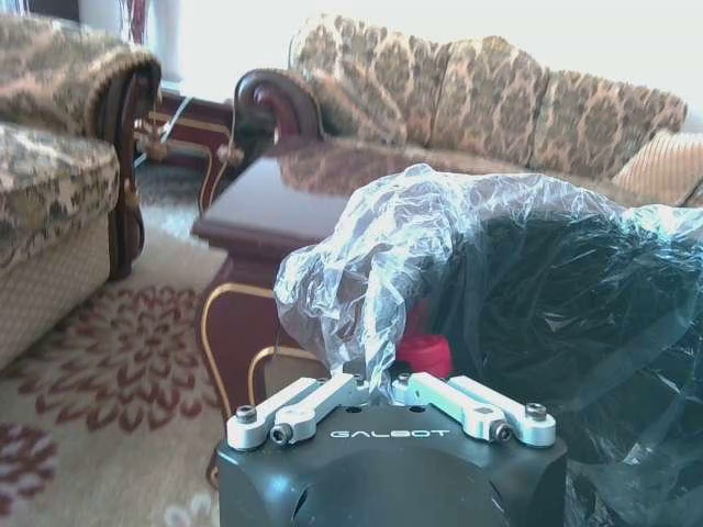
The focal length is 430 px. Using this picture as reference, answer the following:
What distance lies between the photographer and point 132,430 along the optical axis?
2.731 feet

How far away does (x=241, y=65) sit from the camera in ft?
7.520

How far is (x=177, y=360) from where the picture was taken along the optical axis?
1.038 m

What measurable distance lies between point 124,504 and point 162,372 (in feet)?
1.082

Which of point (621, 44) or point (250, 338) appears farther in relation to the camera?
point (621, 44)

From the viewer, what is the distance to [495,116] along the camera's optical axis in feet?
7.091

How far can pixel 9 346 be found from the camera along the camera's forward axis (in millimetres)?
839

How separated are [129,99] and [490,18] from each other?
1957 millimetres

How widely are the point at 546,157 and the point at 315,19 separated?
1330 millimetres

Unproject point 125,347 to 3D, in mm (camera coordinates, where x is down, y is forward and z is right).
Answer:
(187, 1040, -551)

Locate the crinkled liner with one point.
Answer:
[363,265]

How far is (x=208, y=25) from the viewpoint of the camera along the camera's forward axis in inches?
88.34

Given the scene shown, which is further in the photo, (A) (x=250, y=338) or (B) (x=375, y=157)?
(B) (x=375, y=157)

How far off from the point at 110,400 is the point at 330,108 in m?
1.256

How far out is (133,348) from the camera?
1043 mm

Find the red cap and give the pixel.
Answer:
[423,352]

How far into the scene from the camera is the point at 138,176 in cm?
221.5

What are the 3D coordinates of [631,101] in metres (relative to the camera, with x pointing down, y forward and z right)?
(-0.851, 2.157, 1.398)

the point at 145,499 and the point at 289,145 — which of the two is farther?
the point at 289,145
